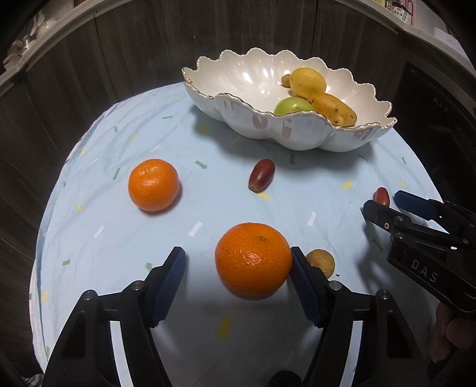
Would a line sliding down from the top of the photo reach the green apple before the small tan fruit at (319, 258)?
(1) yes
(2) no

1

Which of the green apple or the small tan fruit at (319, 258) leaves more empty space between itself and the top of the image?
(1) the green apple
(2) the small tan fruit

2

